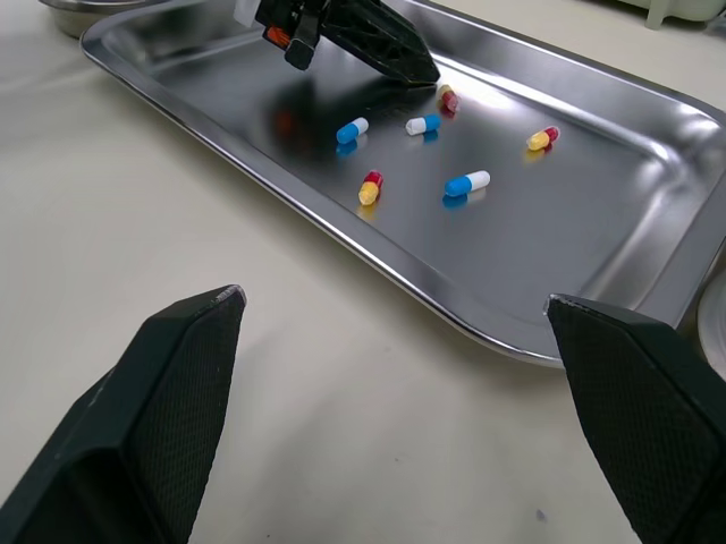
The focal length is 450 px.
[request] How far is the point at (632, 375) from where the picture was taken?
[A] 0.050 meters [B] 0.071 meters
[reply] B
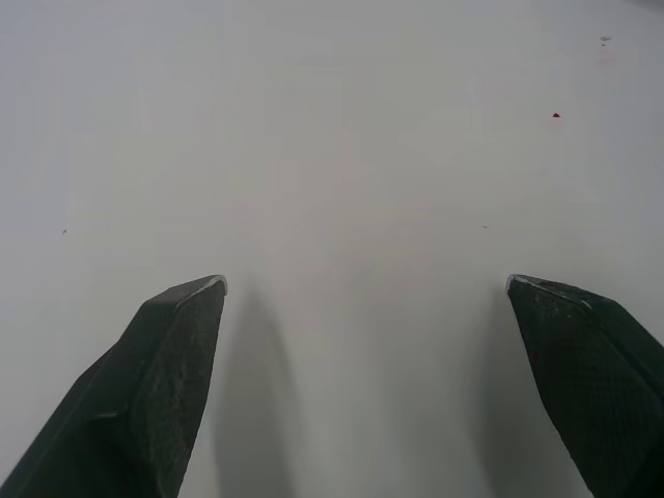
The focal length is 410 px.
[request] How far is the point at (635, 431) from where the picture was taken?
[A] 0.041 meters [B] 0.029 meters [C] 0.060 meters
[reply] C
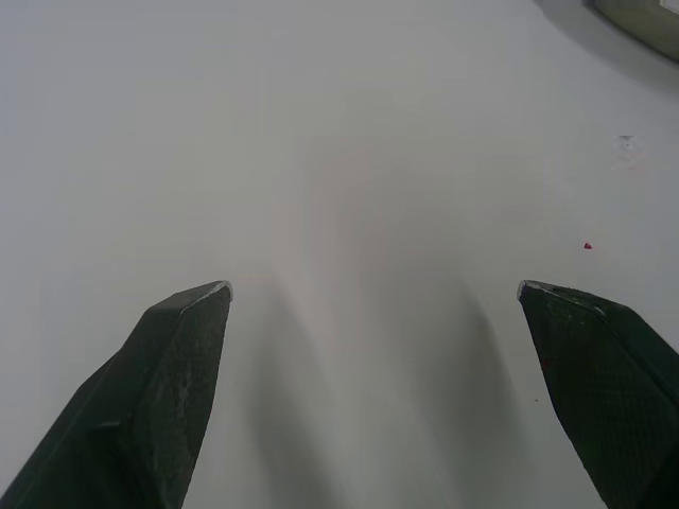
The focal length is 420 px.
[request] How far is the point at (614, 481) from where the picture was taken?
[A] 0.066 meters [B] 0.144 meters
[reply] A
